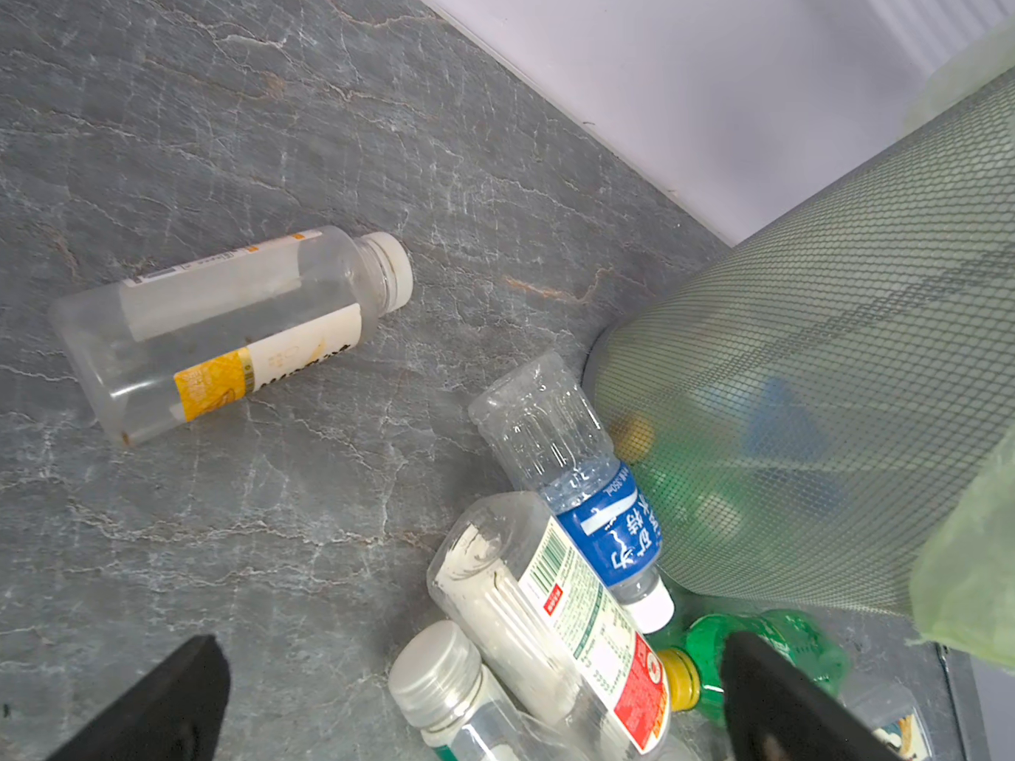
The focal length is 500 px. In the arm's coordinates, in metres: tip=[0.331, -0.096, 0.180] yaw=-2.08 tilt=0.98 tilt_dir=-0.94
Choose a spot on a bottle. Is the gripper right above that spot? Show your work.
Bottle: pixel (181, 339)
Spot straight below the gripper: (267, 629)
Error right in the picture ~ -0.058 m
Error up in the picture ~ 0.097 m
Picture right, in the arm's axes = (cos(yaw), sin(yaw)) = (cos(-2.08), sin(-2.08)) = (-0.487, -0.873)
Picture up, in the arm's axes = (-sin(yaw), cos(yaw)) = (0.873, -0.487)
Move = error right * picture right + error up * picture up = -0.058 * (-0.487, -0.873) + 0.097 * (0.873, -0.487) = (0.113, 0.003) m
Goal = tip + move = (0.331, -0.096) + (0.113, 0.003) = (0.444, -0.093) m
Distance to move = sqrt(0.113**2 + 0.003**2) = 0.113 m
Lined up (within 0.02 m)? 0.113 >= 0.02, so no
